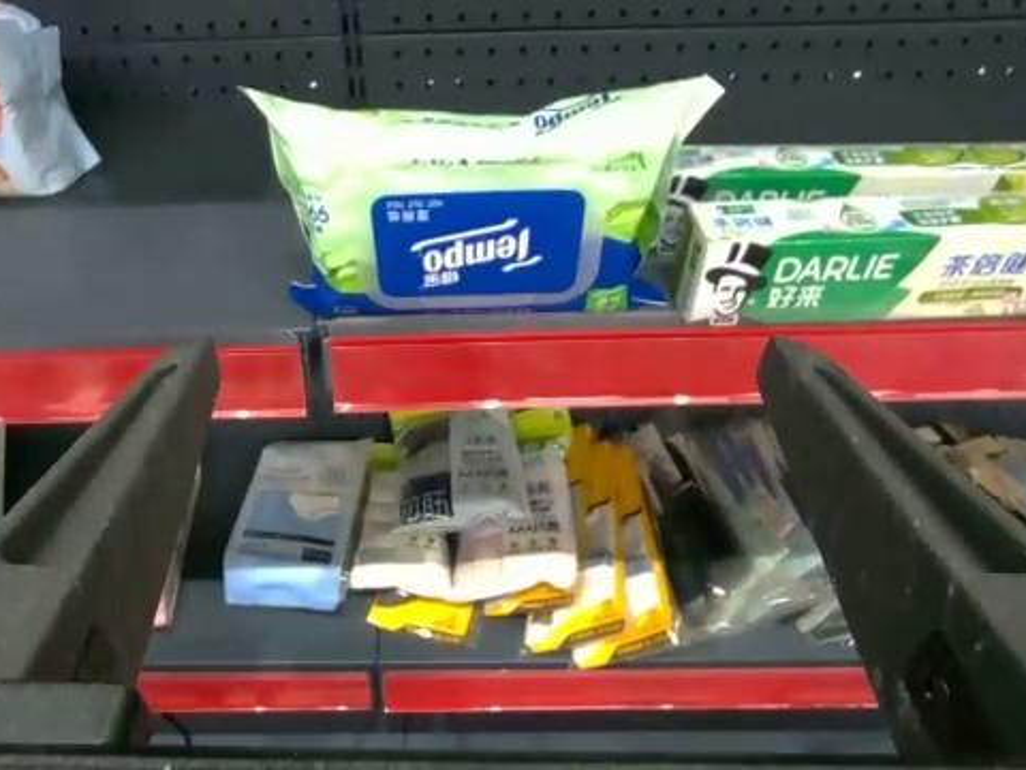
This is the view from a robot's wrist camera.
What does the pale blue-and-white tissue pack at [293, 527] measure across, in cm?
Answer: around 11.7cm
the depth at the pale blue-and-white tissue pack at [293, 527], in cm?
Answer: around 72.3cm
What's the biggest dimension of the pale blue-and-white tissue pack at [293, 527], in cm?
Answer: around 17.9cm
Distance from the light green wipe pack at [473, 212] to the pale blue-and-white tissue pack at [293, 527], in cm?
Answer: around 48.7cm
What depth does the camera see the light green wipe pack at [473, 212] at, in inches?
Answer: around 12.4in
